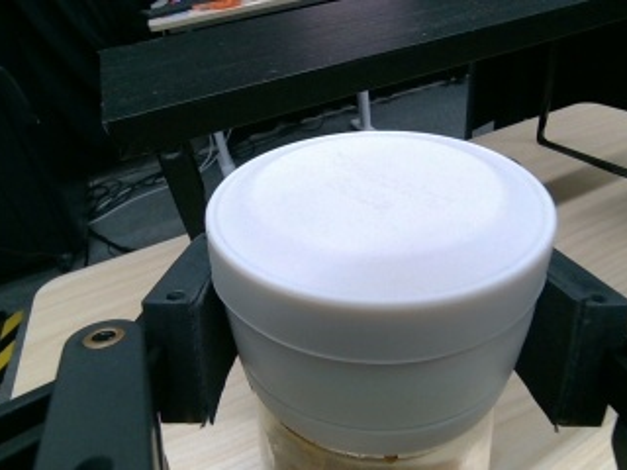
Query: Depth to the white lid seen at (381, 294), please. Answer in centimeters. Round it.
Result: About 6 centimeters from the camera.
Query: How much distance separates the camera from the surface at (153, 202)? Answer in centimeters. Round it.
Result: The camera is 187 centimeters from the surface at (153, 202).
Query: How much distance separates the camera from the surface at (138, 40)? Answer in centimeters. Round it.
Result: About 183 centimeters from the camera.
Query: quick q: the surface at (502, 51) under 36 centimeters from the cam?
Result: yep
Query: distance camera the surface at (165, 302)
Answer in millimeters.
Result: About 73 millimeters from the camera.
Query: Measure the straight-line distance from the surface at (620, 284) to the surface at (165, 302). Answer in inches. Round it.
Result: 15 inches or so.
